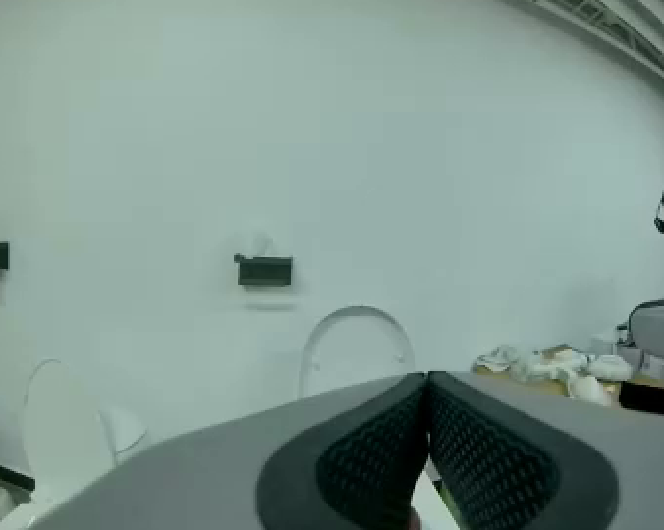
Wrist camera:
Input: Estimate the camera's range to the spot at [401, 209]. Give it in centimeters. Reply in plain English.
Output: The camera is separated from the spot at [401, 209] by 103.4 cm.
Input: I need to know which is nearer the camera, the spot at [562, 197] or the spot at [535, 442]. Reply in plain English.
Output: In this photo, of the spot at [562, 197] and the spot at [535, 442], the one closer to the camera is the spot at [535, 442].
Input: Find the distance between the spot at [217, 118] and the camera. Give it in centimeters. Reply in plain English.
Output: From the lens, the spot at [217, 118] is about 94.1 cm away.
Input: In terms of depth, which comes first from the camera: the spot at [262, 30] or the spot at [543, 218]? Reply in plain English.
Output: The spot at [262, 30] and the spot at [543, 218] differ in depth, and the closer of them is the spot at [262, 30].
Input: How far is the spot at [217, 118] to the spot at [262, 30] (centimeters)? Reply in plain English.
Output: In the real scene, the spot at [217, 118] and the spot at [262, 30] are separated by 37.4 cm, point to point.
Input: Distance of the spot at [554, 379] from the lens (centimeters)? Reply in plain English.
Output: From the viewpoint of this photo, the spot at [554, 379] is 89.7 cm away.
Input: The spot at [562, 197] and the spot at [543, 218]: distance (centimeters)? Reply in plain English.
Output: The spot at [562, 197] and the spot at [543, 218] sit about 18.4 cm from each other.
